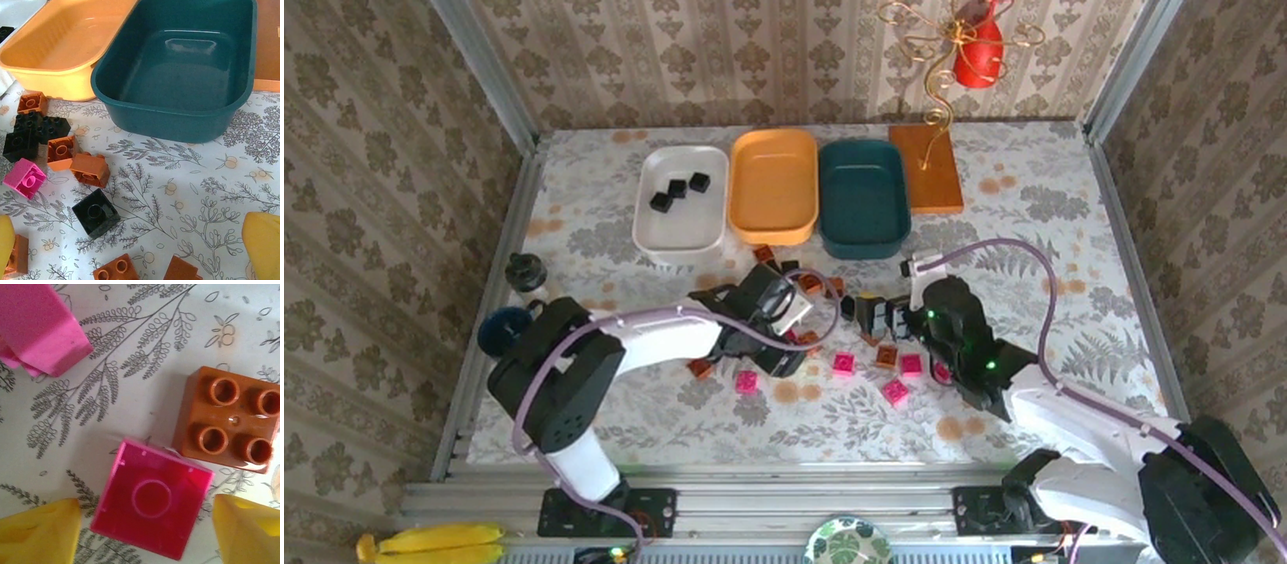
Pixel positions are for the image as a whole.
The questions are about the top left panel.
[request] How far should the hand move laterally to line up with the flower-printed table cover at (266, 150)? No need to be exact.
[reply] 6 in to the right.
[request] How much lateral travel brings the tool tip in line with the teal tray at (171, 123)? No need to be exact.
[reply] 2 in to the right.
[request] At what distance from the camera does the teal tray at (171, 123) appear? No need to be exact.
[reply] 9 in.
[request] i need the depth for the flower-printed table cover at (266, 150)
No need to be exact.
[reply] 10 in.
